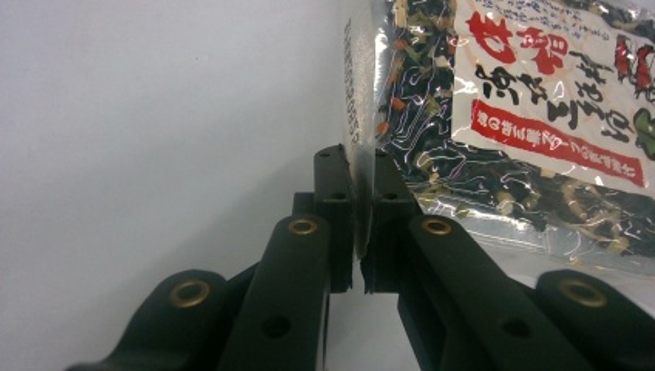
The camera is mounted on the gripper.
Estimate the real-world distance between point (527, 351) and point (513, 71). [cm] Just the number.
12.3
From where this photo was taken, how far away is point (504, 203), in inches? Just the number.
4.5
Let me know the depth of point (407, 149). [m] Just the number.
0.114
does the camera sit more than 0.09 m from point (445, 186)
Yes
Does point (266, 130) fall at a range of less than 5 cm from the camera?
No
